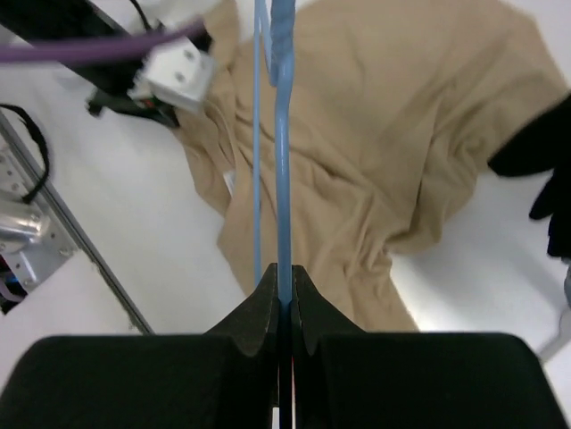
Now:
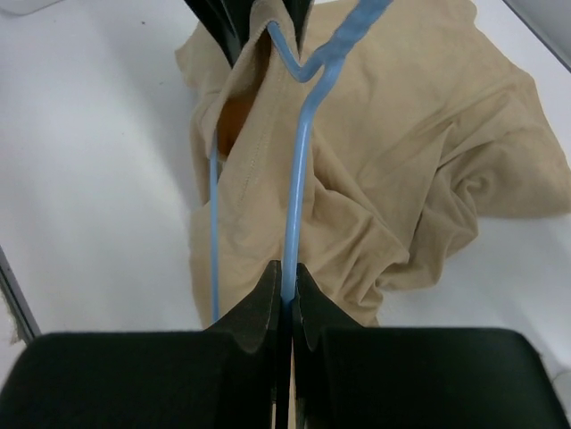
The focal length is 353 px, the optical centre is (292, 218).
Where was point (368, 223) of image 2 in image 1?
[370, 201]
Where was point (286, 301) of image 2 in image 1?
on the gripper
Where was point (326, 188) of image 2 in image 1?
[331, 175]
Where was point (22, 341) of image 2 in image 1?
[135, 326]
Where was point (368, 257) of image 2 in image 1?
[372, 231]
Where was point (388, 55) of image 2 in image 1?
[376, 36]
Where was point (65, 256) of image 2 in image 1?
[148, 263]
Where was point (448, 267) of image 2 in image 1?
[452, 225]
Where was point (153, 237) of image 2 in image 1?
[205, 240]
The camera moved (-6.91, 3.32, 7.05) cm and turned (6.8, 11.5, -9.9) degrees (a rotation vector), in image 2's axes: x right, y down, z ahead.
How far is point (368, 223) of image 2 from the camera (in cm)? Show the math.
Same point in image 1: (370, 201)
Lens distortion: small
With the camera's turn undone = (370, 201) rotated by (-6.8, -11.5, 9.9) degrees = (296, 250)
Shift in x = 296 − 368 = -72 px
Pixels from centre = 296 − 292 = 4 px
Depth = (focal length × move right − pixels from centre × move ahead) ÷ shift = (353 × (-6.91) − 4 × 7.05) ÷ (-72) = (-2439.23 − 28.2) ÷ (-72) = -2467.43 ÷ (-72) = 34.3 cm
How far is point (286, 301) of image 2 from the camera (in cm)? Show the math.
Same point in image 1: it moves with the camera, so can't triangulate
Depth ≈ 10.7 cm
